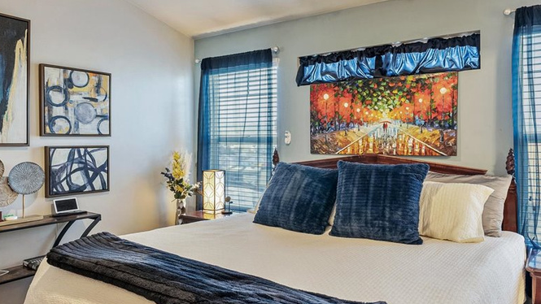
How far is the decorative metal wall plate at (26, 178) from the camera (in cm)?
304.5
